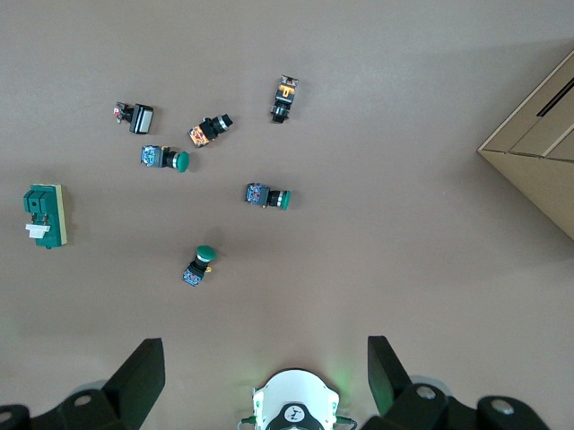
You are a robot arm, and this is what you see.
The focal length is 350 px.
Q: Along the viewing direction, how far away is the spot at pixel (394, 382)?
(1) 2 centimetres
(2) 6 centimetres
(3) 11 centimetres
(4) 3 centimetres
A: (3)
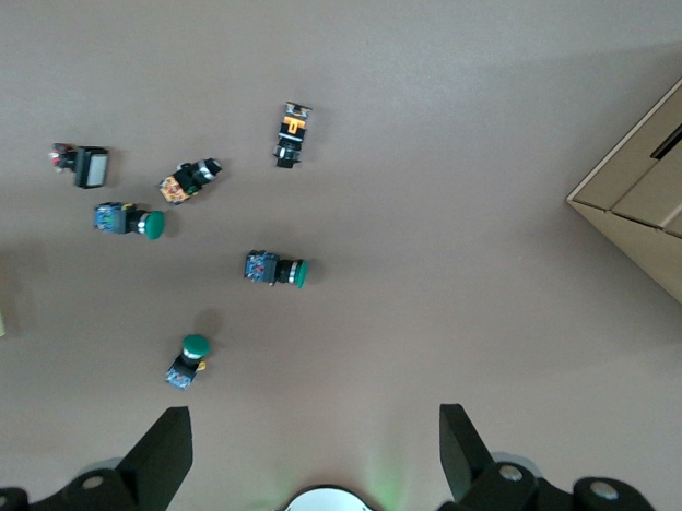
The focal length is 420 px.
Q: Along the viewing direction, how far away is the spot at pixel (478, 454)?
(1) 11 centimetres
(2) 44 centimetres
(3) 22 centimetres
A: (1)
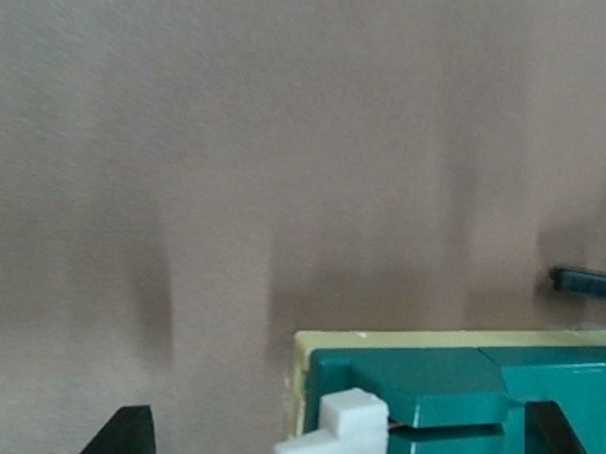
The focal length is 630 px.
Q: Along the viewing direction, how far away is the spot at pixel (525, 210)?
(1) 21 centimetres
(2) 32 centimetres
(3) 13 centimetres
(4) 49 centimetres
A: (1)
